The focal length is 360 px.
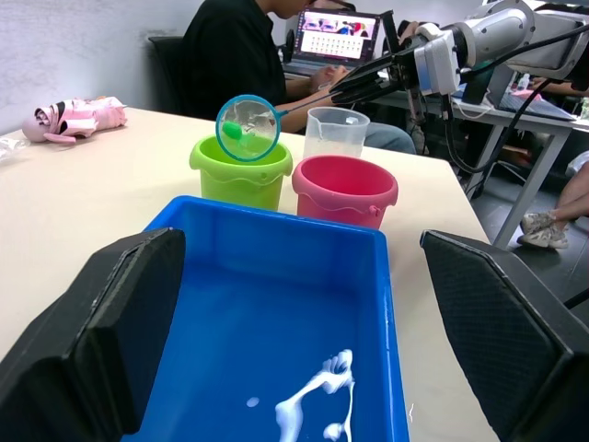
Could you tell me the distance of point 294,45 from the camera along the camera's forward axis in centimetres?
157.4

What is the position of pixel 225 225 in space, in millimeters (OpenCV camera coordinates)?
(-61, 5, 338)

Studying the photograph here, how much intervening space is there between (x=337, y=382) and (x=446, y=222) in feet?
1.110

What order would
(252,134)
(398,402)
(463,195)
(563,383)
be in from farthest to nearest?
1. (463,195)
2. (252,134)
3. (398,402)
4. (563,383)

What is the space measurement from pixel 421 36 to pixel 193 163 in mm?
269

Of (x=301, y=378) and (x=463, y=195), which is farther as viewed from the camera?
(x=463, y=195)

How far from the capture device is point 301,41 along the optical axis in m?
1.557

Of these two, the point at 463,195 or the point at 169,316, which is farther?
the point at 463,195

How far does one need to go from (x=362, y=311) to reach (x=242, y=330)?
100 mm

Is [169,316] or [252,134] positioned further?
[252,134]

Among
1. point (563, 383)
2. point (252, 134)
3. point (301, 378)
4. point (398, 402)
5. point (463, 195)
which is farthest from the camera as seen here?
point (463, 195)

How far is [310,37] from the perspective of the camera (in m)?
1.536

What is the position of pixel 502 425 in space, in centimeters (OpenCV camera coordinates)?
(4.0, 3.9, 6.8)

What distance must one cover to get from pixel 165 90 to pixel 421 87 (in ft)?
2.968

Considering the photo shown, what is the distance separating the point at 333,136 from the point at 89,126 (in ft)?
1.445

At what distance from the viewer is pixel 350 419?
0.235 meters

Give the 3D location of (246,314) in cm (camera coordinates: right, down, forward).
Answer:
(-3.9, 8.2, 31.5)

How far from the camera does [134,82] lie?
933mm

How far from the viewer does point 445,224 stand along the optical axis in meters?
0.513

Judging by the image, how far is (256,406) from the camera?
242 mm

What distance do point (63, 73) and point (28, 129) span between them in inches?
7.97

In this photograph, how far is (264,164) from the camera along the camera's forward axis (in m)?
0.433

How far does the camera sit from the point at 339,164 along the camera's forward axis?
421 mm
